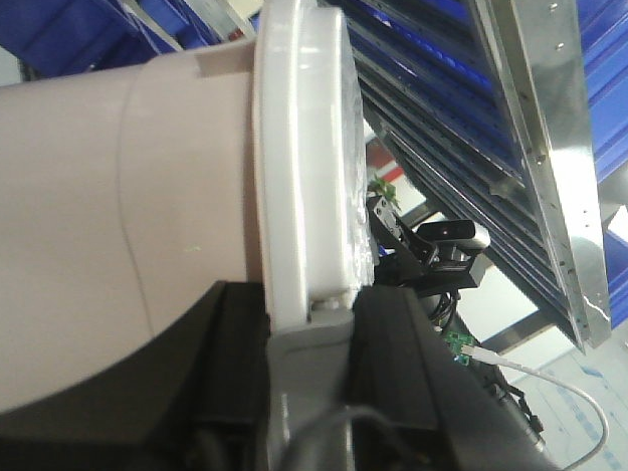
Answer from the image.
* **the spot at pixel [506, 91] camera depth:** 23.4 inches
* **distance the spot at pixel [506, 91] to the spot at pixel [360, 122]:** 19.4 inches
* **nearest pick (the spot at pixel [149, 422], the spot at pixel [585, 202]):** The spot at pixel [149, 422]
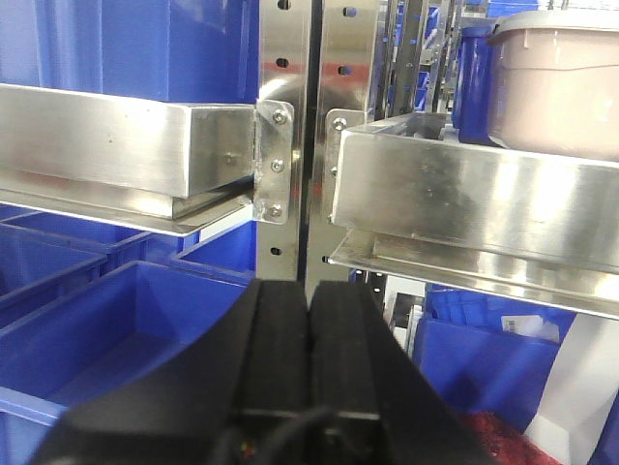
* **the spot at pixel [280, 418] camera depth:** 2.7 inches
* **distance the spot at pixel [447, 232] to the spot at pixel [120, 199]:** 10.1 inches
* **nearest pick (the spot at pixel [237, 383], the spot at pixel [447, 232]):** The spot at pixel [237, 383]
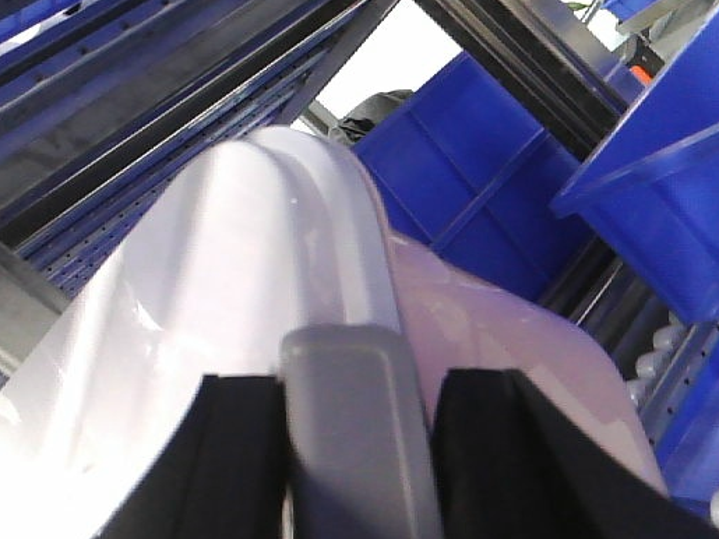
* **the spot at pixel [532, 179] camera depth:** 37.4 inches
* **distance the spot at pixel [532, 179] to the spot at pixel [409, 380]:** 35.1 inches
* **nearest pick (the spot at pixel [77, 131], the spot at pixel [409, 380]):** The spot at pixel [409, 380]
